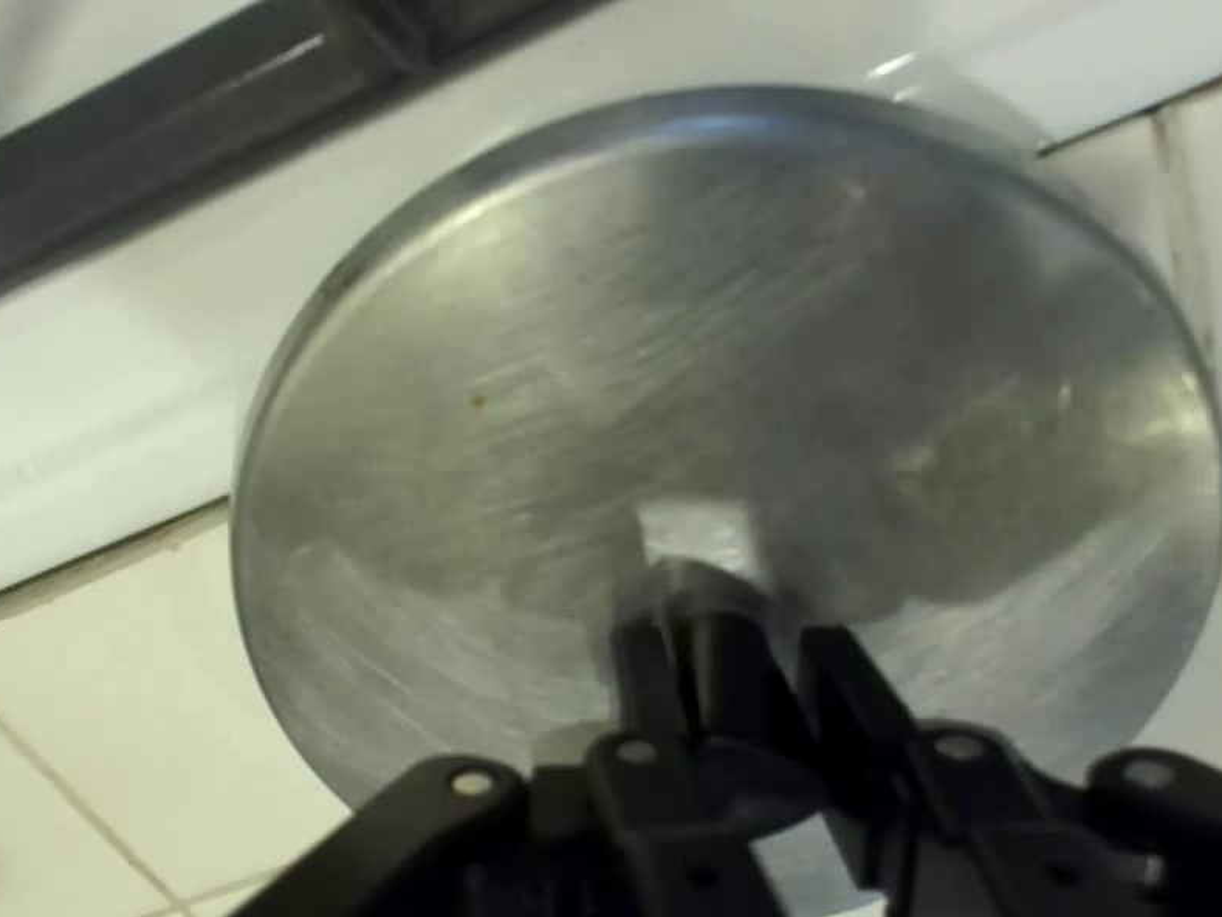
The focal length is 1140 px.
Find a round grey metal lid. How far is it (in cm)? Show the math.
Position in the image: (742, 338)
Opposite edges: (242, 458), (1214, 416)
Apparent size = √((1214 - 242)² + (458 - 416)²) = 973 px
True size ≈ 12.8 cm
Distance from the camera = focal length · true size / apparent size = 1140 · 12.8 / 973 = 15.0 cm
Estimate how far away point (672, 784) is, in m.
0.121
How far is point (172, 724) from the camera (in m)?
0.228
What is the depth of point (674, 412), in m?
0.148
